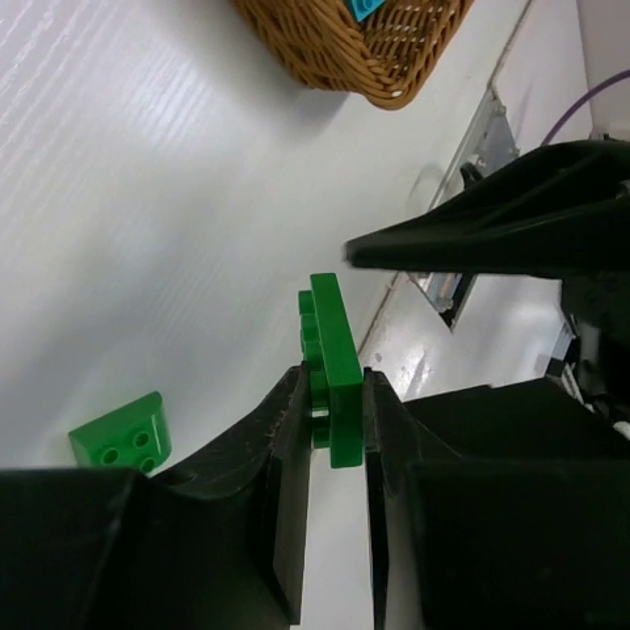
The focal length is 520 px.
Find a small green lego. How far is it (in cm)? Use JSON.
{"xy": [328, 348], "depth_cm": 14.8}
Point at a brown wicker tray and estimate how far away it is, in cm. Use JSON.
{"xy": [407, 40], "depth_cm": 30.5}
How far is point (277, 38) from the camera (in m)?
0.26
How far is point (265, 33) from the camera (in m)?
0.27
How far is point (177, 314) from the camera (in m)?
0.28
